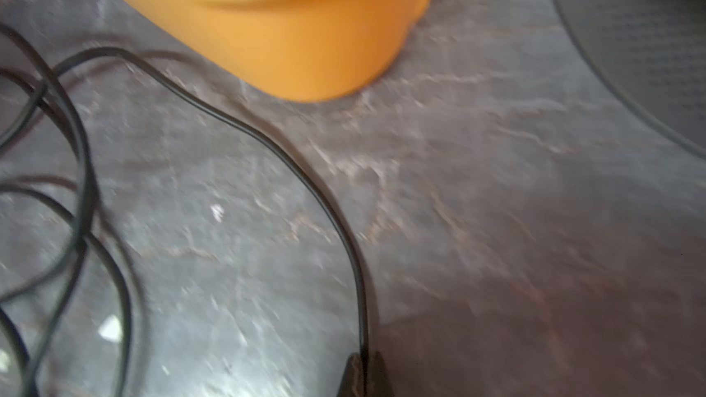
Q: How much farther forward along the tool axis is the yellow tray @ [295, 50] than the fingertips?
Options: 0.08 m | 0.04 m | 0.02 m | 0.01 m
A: 0.02 m
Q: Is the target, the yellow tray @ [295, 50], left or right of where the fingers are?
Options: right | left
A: left
